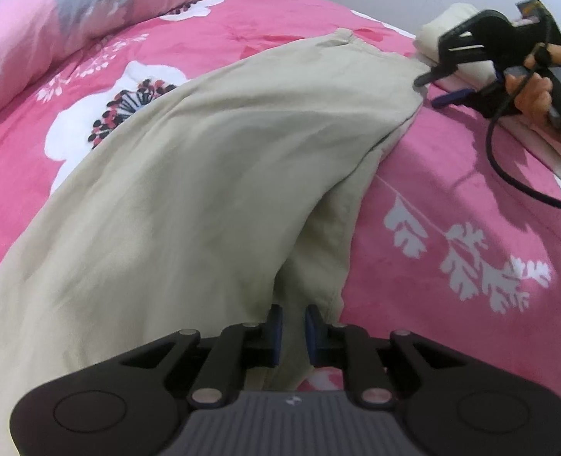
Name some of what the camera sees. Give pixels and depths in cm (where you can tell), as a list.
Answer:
- pink flowered bedspread [463, 181]: 23.3 cm
- black cable [521, 186]
- folded cream cloth [459, 15]

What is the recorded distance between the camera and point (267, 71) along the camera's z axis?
0.284m

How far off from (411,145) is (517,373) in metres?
0.222

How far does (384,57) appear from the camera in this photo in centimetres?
32.5

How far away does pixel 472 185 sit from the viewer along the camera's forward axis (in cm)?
23.2

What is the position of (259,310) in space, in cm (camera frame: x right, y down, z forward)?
(-1.2, 4.6, 15.9)

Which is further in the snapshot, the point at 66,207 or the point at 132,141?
the point at 132,141

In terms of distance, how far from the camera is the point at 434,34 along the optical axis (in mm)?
280

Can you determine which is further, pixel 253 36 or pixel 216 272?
pixel 253 36

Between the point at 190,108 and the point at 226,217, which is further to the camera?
the point at 190,108

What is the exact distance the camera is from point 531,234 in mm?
209

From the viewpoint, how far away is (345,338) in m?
0.094

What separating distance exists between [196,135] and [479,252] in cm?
24.7

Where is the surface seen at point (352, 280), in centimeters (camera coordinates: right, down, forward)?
(4.6, 3.3, 18.0)

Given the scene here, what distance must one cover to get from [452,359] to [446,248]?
0.476 ft

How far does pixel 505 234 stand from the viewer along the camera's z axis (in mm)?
206

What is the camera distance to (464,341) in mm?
159

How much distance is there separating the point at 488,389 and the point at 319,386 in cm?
10.7
